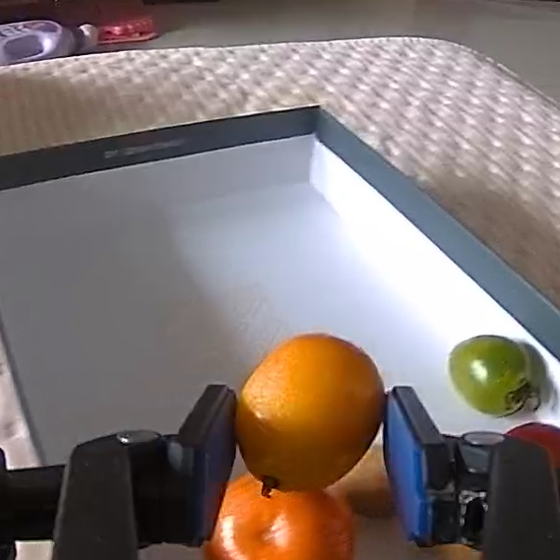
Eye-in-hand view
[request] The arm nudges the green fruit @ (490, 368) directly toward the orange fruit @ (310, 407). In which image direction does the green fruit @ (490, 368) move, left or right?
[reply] left
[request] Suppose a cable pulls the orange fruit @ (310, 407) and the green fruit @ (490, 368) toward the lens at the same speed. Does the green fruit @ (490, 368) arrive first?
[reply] no
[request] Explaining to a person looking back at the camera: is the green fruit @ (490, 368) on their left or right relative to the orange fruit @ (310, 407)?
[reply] left
